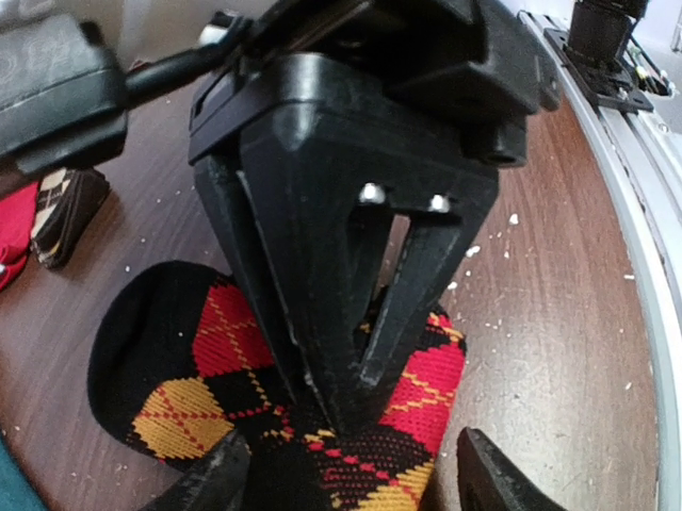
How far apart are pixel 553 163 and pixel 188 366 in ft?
0.743

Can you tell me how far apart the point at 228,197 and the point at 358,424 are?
6.7 cm

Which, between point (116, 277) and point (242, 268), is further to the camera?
point (116, 277)

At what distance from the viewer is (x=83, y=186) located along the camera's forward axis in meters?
0.198

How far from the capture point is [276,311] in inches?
3.59

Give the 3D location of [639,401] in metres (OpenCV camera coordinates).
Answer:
(0.119, 0.056, 0.107)

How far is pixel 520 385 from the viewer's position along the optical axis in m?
0.122

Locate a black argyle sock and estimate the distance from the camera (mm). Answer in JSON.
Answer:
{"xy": [182, 363], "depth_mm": 124}

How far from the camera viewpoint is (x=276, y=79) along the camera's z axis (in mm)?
53

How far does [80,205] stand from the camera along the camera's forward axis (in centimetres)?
19.8

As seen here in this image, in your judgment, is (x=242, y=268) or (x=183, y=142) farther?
(x=183, y=142)

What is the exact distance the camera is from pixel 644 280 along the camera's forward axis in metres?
0.139

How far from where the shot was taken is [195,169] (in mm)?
92

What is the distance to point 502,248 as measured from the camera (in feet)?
0.527

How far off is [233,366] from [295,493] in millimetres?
61

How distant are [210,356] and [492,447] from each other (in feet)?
0.337

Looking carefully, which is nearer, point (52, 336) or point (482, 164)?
point (482, 164)

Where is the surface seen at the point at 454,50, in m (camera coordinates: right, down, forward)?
(0.017, -0.036, 0.051)
